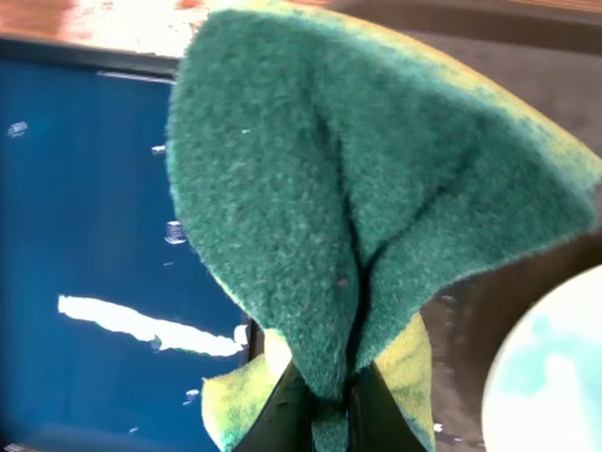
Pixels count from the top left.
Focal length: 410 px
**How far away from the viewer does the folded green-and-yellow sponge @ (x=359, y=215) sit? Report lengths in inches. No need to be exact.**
Somewhere near 3 in.

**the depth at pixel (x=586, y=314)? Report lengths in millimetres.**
Depth: 210 mm.

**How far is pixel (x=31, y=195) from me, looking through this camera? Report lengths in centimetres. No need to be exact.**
I'd say 25 cm.

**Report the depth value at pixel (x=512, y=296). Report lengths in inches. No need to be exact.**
9 in or so.

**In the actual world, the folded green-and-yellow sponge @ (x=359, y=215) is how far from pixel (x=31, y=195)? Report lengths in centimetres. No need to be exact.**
About 24 cm.

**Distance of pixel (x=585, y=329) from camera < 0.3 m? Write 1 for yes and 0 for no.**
1

